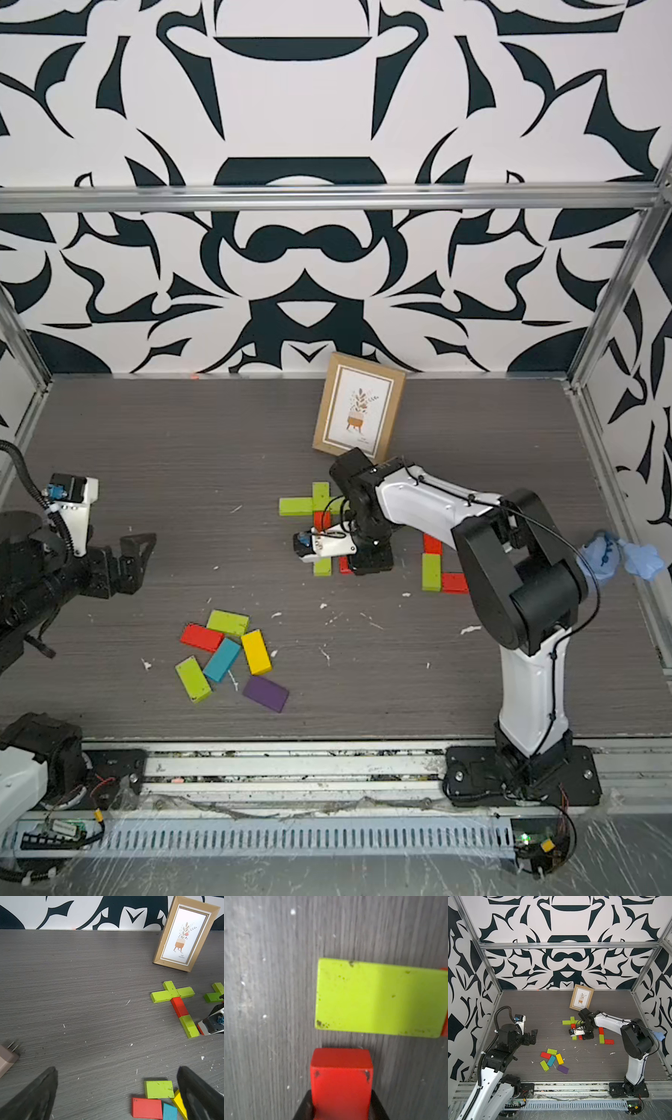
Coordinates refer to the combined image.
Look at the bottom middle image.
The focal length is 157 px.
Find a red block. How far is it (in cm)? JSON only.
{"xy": [341, 1072], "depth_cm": 7.1}
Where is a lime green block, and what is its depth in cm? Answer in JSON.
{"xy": [384, 998], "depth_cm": 6.8}
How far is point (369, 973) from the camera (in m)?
0.07
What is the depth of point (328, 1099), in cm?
7.6
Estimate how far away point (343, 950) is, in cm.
7.8
